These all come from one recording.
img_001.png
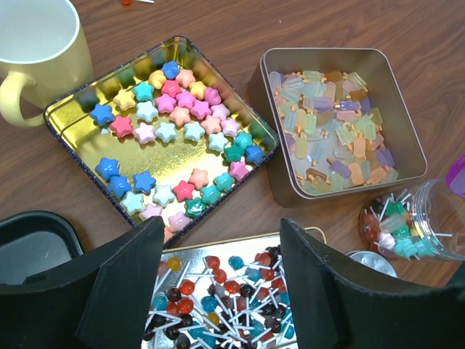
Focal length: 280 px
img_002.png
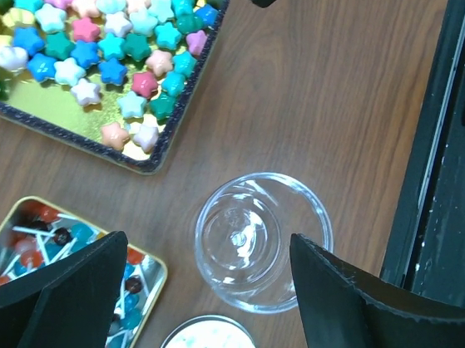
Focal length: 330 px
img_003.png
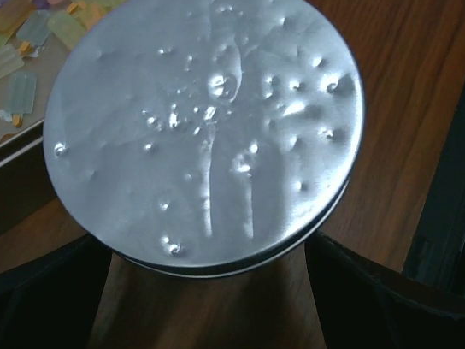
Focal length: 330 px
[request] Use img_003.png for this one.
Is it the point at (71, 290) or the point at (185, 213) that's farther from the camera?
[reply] the point at (71, 290)
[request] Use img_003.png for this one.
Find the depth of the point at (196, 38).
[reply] approx. 91 millimeters
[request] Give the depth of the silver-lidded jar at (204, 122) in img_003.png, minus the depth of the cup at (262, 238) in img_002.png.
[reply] -204 millimeters
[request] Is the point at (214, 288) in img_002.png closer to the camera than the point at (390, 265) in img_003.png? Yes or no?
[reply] no
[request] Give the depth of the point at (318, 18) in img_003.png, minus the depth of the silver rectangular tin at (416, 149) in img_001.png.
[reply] -262 millimeters
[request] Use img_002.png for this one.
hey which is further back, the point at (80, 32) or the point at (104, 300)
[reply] the point at (80, 32)
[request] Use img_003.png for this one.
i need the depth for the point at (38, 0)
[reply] approx. 210 millimeters
